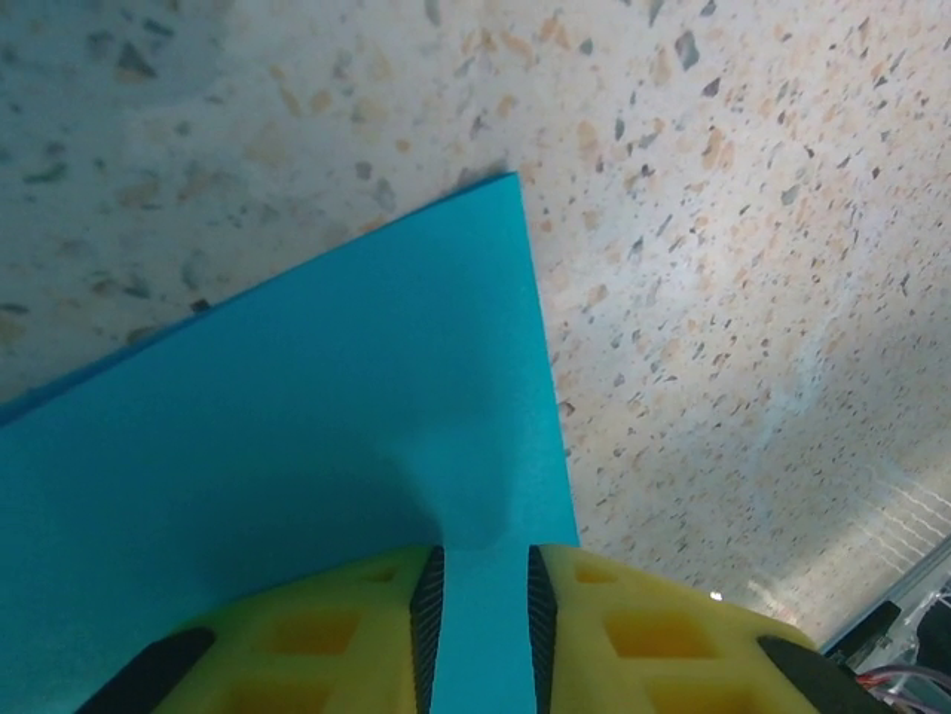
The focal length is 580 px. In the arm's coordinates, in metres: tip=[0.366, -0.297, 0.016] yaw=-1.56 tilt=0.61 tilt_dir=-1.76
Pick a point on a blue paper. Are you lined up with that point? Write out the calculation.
Blue paper: pixel (358, 409)
Spot straight below the gripper: (474, 558)
Error right in the image ≈ -0.015 m
Error up in the image ≈ 0.037 m
Image right, in the arm's axes = (cos(yaw), sin(yaw)) = (cos(-1.56), sin(-1.56)) = (0.011, -1.000)
Image up, in the arm's axes = (-sin(yaw), cos(yaw)) = (1.000, 0.011)
Move = error right * image right + error up * image up = -0.015 * (0.011, -1.000) + 0.037 * (1.000, 0.011) = (0.037, 0.015) m
New position = tip + move = (0.366, -0.297) + (0.037, 0.015) = (0.403, -0.282) m
Distance to move = sqrt(0.037^2 + 0.015^2) = 0.040 m
Lined up (within 0.02 m)? 0.040 >= 0.02, so no
